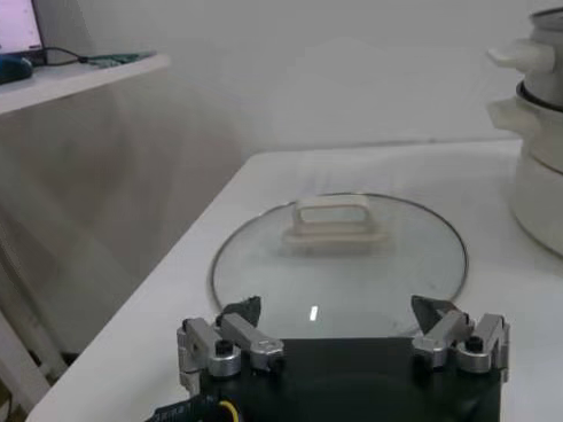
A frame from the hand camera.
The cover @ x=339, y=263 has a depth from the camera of 412 mm.
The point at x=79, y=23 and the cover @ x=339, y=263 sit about 720 mm from each other.
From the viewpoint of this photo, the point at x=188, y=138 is 827 mm away.
